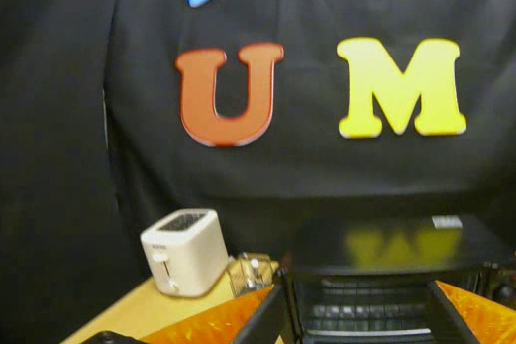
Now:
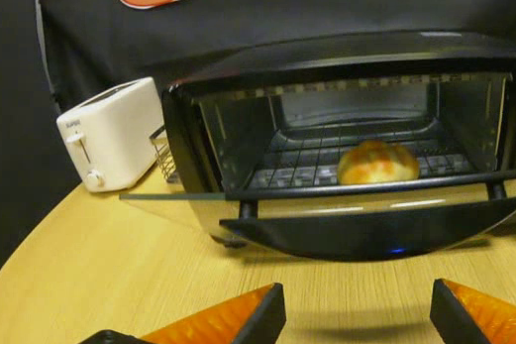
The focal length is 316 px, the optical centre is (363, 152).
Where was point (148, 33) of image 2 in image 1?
[210, 167]
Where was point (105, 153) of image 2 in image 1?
[184, 271]
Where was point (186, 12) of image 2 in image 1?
[244, 154]
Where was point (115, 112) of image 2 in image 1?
[195, 244]
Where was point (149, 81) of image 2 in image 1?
[214, 215]
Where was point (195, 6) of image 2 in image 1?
[252, 151]
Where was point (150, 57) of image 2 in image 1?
[210, 188]
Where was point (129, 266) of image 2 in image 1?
out of view
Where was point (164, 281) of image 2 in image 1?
out of view
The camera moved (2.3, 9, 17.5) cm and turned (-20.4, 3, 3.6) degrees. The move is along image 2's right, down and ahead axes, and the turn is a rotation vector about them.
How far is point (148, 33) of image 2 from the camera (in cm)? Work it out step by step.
In image 1: (210, 167)
Lens distortion: too large to triangulate
Depth by eye ≈ 49.4 cm
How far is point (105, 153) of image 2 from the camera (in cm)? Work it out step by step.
In image 1: (184, 271)
Lens distortion: too large to triangulate
Depth by eye ≈ 33.6 cm
